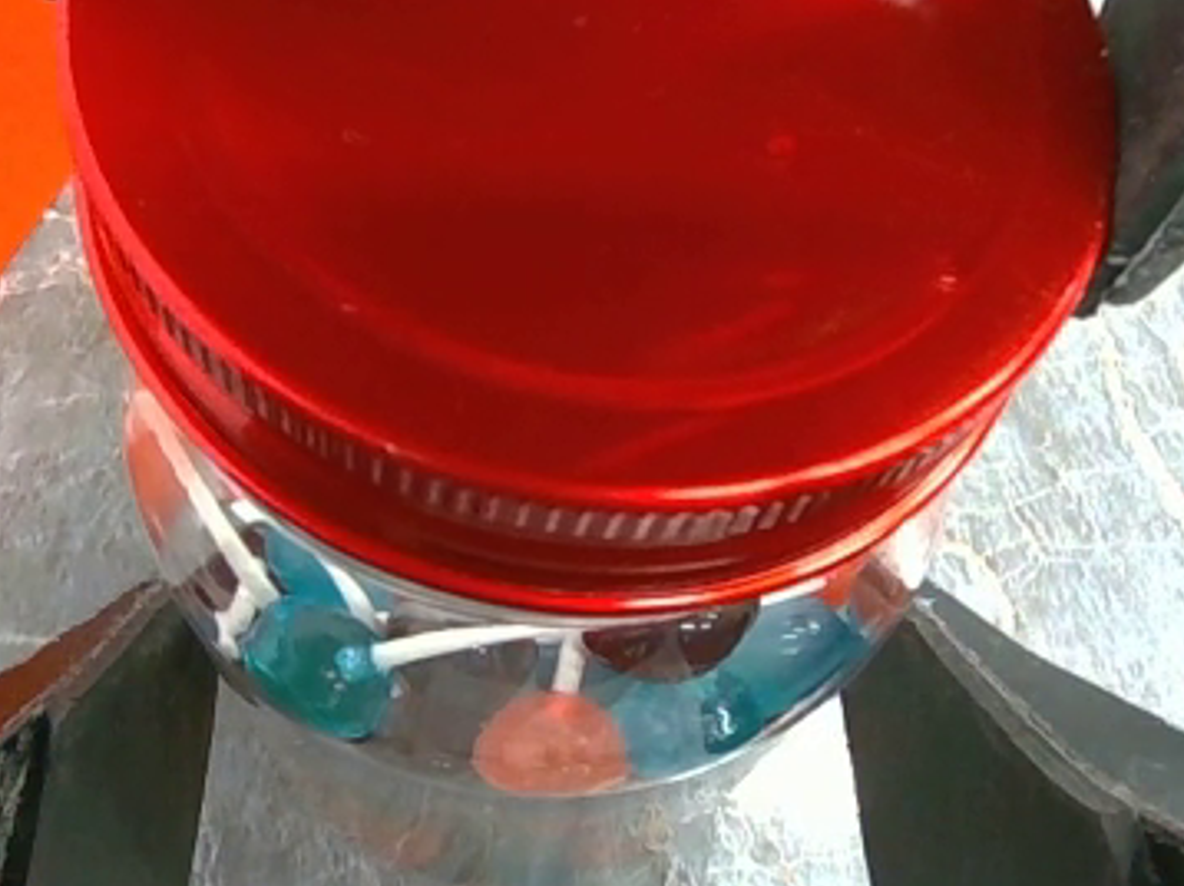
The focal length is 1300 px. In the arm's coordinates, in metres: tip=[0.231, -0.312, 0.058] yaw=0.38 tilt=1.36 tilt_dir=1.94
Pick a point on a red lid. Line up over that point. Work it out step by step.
Red lid: pixel (593, 97)
Spot straight below the gripper: (538, 586)
Error right in the picture ≈ 0.002 m
Error up in the picture ≈ -0.004 m
Picture right, in the arm's axes = (cos(yaw), sin(yaw)) = (cos(0.38), sin(0.38)) = (0.929, 0.371)
Picture up, in the arm's axes = (-sin(yaw), cos(yaw)) = (-0.371, 0.929)
Move = error right * picture right + error up * picture up = 0.002 * (0.929, 0.371) + (-0.004) * (-0.371, 0.929) = (0.003, -0.003) m
New position = tip + move = (0.231, -0.312) + (0.003, -0.003) = (0.234, -0.315) m
Distance to move = sqrt(0.003^2 + (-0.003)^2) = 0.004 m
Lined up before the move (within 0.02 m)? 0.004 < 0.02, so yes
